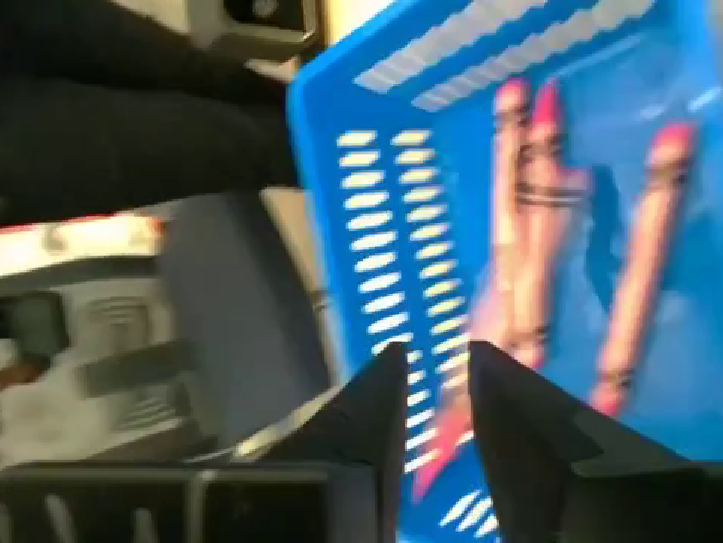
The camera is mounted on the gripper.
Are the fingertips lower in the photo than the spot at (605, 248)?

Yes.

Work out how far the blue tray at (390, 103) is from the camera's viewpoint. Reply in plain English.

The distance from the camera to the blue tray at (390, 103) is 16.2cm.

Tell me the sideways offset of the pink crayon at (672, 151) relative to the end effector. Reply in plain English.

To be in line with the pink crayon at (672, 151), the fingertips should slide 6.2cm to the right.

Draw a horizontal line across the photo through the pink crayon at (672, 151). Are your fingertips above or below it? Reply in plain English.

The fingertips appear below the pink crayon at (672, 151) in the photo.

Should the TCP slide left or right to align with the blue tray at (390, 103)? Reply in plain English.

Relative to the gripper, the blue tray at (390, 103) is on the left.

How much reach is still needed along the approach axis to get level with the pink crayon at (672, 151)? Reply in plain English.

The fingertips would come level with the pink crayon at (672, 151) after a forward move of 3.4cm.

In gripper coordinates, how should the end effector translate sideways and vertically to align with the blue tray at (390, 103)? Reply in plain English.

The alignment correction needed for the blue tray at (390, 103) in the gripper's frame is 1.2cm to the left and 5.2cm up.

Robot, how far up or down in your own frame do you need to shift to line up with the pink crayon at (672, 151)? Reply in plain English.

In the gripper frame, the vertical correction needed to align with the pink crayon at (672, 151) is 4.1cm up.

